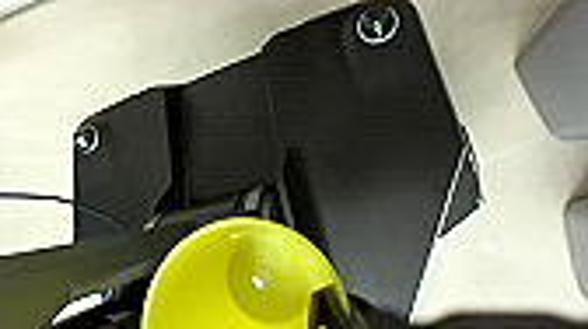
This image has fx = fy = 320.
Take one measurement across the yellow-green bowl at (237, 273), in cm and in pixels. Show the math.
Actual span ~ 7.8 cm
Edge pixels: (155, 273), (334, 273)
Span in the image = 334 - 155 = 179 px
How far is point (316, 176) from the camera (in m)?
0.428
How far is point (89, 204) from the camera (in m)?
0.571
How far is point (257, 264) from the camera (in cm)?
16.9
